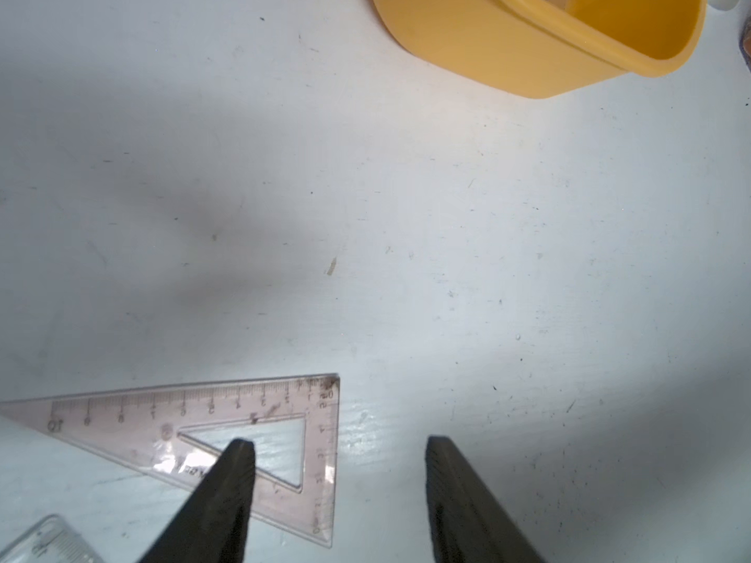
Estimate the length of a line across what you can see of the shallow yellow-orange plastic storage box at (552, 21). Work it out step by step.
Actual size: about 14.9 cm
Endpoints: (383, 21), (702, 21)
Size in pixels = 702 - 383 = 319 px
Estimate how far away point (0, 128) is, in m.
0.114
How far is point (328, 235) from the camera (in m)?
0.158
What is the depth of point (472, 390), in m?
0.193
